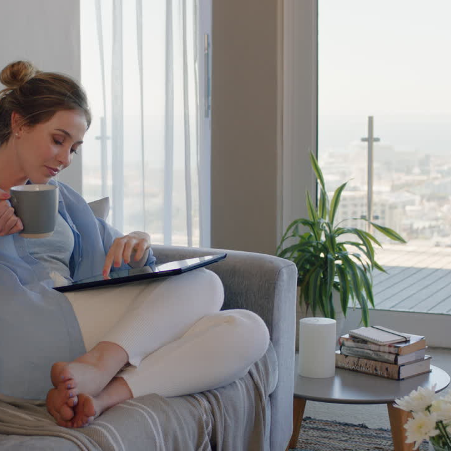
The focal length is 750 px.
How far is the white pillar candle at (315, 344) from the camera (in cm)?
208.6
